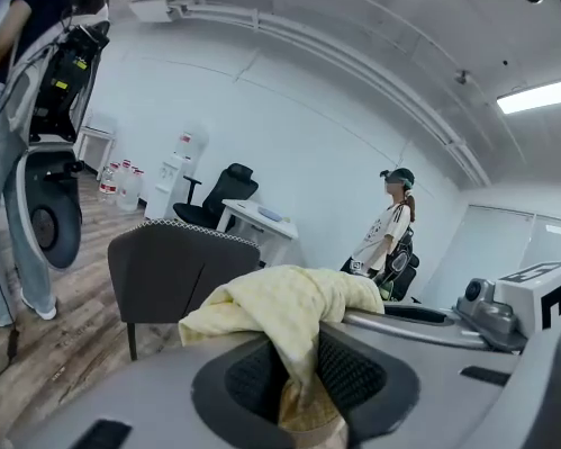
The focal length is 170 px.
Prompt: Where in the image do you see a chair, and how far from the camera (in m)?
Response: <171, 274>, 0.37 metres

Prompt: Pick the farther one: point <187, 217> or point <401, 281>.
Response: Looks like point <401, 281>.

